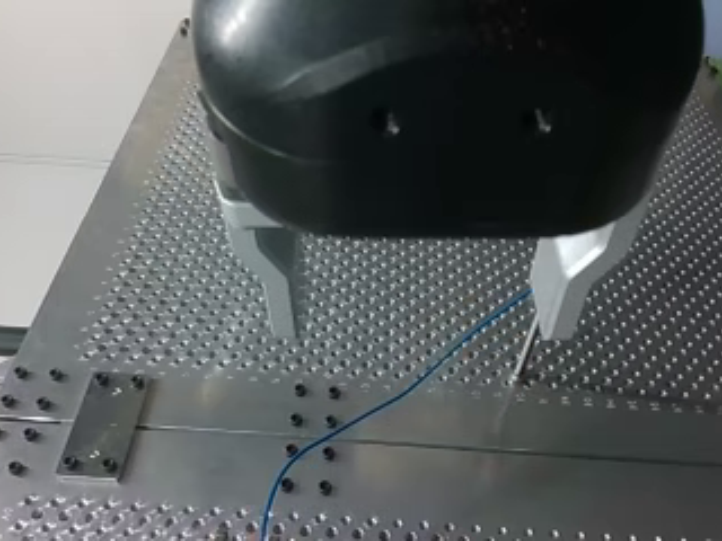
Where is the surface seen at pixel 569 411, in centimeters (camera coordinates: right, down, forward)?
(18.4, 12.4, 59.9)

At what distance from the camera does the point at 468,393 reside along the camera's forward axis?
60.9cm

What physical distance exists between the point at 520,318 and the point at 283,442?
0.869ft

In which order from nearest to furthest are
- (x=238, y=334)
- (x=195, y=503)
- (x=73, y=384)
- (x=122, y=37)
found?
(x=195, y=503) → (x=73, y=384) → (x=238, y=334) → (x=122, y=37)

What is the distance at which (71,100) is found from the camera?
5.685 feet

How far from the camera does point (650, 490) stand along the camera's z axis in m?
0.55

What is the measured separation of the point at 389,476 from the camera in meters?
0.55

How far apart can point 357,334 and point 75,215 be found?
1297mm

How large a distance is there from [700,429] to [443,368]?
0.749 feet

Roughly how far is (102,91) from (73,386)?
50.95 inches

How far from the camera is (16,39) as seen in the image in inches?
63.95

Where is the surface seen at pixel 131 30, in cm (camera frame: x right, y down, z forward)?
(-51.8, -54.4, 158.5)

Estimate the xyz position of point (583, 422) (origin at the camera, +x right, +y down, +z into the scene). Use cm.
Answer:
(19.4, 13.3, 59.2)

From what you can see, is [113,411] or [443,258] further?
[443,258]

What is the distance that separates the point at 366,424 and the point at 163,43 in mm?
1298

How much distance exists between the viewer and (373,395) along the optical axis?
60.2cm

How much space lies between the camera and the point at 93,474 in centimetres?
53.3

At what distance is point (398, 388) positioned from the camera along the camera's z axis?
60.8 cm

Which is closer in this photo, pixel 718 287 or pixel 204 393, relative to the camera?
pixel 204 393

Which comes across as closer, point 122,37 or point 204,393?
point 204,393

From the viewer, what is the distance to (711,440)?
58.5cm

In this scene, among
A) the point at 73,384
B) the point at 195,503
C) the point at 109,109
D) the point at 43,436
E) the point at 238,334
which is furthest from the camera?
the point at 109,109

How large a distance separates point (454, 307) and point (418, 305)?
0.118ft
